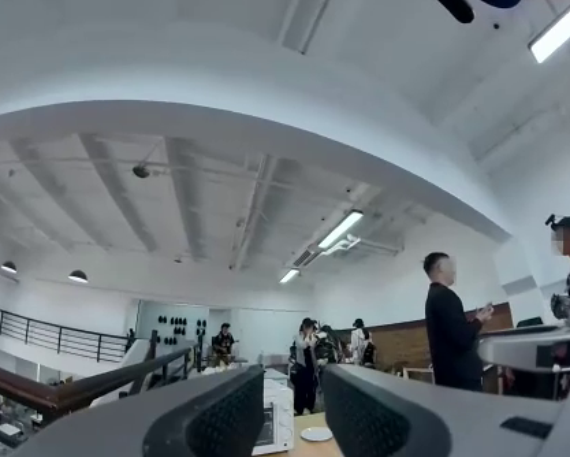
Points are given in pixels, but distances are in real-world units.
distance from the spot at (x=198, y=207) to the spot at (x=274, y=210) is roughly 1.52 meters
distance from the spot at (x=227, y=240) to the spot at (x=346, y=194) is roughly 3.20 meters
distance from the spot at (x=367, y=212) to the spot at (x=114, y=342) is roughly 7.42 meters
